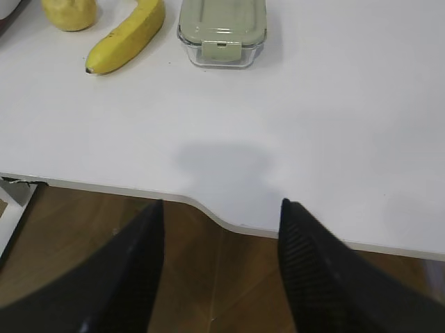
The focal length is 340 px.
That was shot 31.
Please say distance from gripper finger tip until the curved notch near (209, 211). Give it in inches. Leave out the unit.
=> 8.5
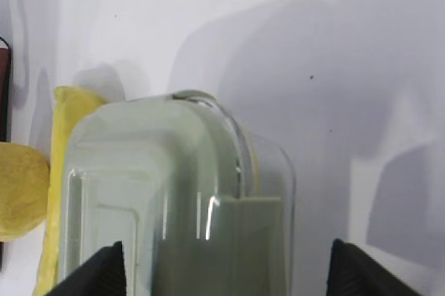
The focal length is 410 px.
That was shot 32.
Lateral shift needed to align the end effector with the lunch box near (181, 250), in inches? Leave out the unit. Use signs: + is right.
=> -0.5
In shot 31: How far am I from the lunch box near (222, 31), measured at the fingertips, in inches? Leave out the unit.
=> 12.5
